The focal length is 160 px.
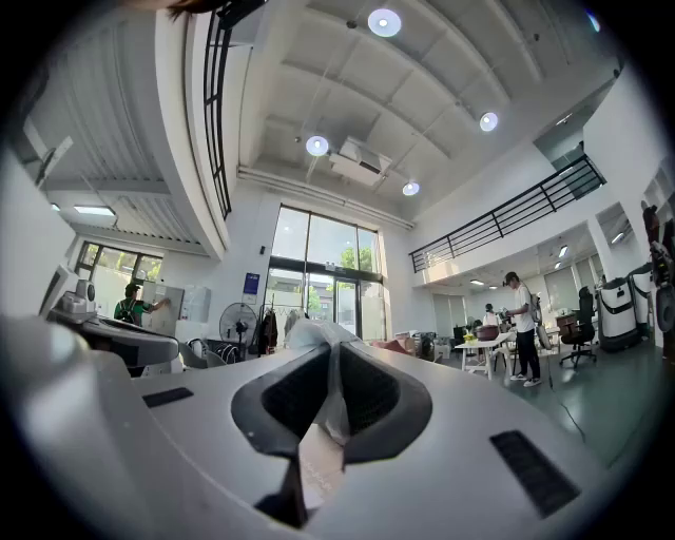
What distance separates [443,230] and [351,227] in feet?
9.865

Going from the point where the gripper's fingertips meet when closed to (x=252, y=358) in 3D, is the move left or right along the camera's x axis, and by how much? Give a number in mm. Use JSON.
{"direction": "left", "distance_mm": 1652}

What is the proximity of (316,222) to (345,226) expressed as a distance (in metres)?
0.991

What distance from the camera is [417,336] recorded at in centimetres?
356.6

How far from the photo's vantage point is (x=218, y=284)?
2.860 meters

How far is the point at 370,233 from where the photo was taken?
18.268 ft

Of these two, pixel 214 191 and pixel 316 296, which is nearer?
pixel 214 191

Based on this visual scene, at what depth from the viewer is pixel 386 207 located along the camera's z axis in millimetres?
5676

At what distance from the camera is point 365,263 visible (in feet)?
16.559

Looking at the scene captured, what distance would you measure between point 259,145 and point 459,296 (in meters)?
9.677

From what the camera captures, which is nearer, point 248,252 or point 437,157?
point 248,252

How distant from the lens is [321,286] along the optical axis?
4.160 metres

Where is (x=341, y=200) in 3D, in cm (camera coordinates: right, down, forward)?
(10.6, -200.0, 466.9)

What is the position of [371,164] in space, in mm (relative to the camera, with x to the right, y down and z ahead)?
(822, -2468, 3417)

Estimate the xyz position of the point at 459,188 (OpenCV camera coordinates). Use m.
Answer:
(3.781, -2.423, 3.946)

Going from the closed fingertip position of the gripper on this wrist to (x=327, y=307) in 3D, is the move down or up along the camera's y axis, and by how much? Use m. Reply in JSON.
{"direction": "down", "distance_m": 1.026}

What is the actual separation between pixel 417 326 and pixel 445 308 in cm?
200.6

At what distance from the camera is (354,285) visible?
4.621 m

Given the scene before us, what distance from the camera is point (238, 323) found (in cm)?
223.1

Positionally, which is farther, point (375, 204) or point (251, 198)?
point (375, 204)

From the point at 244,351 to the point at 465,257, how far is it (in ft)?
18.823

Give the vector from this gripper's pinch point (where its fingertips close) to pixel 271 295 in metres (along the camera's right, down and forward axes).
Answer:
(-1.516, 0.634, 3.368)

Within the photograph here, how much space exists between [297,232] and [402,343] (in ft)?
12.480

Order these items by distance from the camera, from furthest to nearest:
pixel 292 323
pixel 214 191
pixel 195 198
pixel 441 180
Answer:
1. pixel 441 180
2. pixel 292 323
3. pixel 214 191
4. pixel 195 198

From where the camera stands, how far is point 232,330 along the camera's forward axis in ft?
8.599

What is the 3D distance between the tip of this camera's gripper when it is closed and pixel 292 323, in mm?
3348

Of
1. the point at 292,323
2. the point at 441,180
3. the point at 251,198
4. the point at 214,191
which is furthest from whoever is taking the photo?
the point at 441,180
